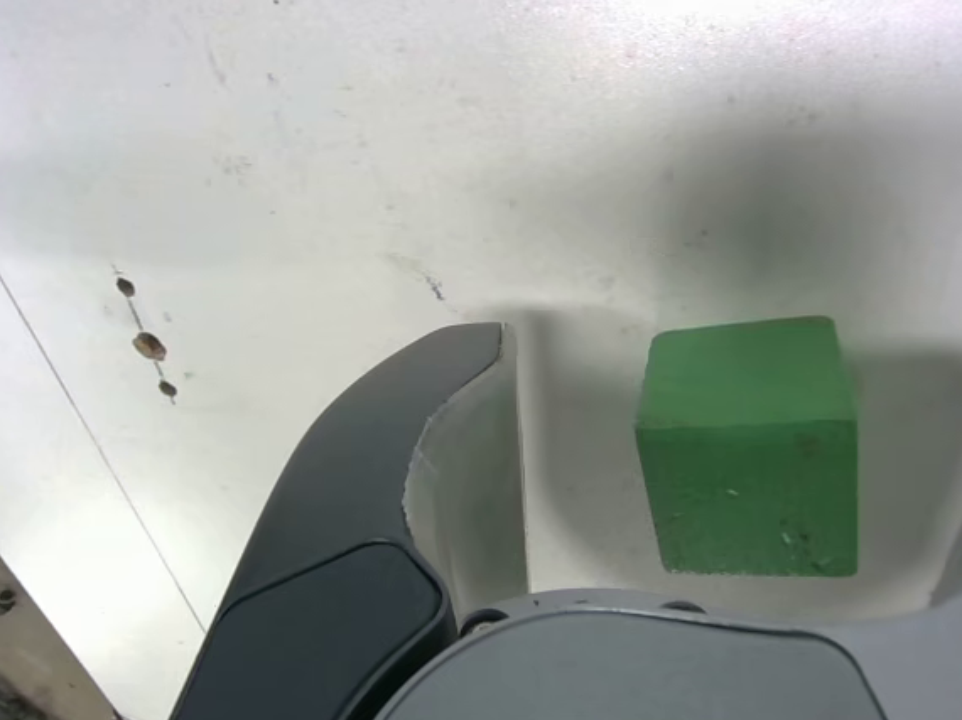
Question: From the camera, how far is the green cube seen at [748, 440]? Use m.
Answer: 0.12 metres

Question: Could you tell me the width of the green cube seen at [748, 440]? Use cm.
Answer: 4 centimetres

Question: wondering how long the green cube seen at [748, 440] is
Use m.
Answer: 0.05 metres

